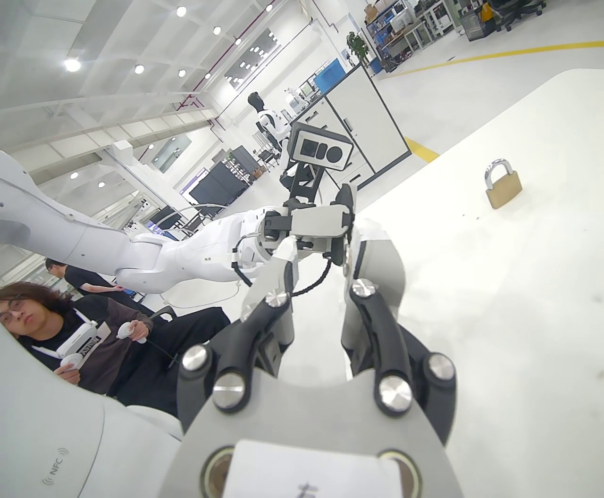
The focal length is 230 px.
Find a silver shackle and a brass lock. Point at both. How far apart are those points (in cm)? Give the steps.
Silver shackle: pixel (498, 161), depth ≈ 28.0 cm
Brass lock: pixel (500, 192), depth ≈ 29.5 cm
Gap across the image ≈ 4.1 cm
Depth gap = 29.5 − 28.0 = 1.5 cm
Total distance = √(gap across the image² + depth gap²) = √(4.1² + 1.5²) = 4.4 cm
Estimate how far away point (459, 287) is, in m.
0.273
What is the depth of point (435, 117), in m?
2.267
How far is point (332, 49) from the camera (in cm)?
539.3
